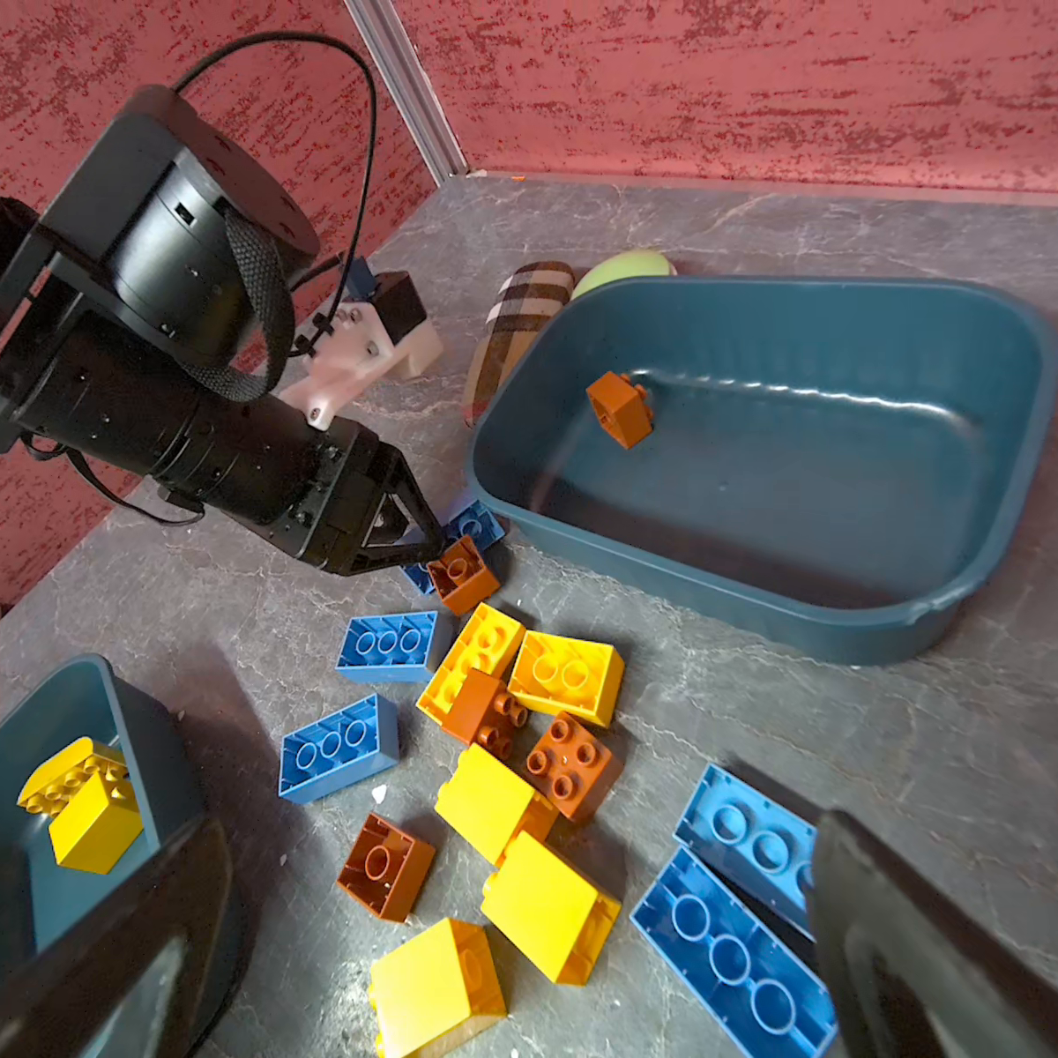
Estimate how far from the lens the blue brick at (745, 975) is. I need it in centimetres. 19.5 centimeters
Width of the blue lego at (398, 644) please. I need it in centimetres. 3.8 centimeters
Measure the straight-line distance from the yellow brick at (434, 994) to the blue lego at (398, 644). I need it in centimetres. 15.6 centimeters
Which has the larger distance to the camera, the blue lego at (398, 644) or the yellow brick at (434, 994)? The blue lego
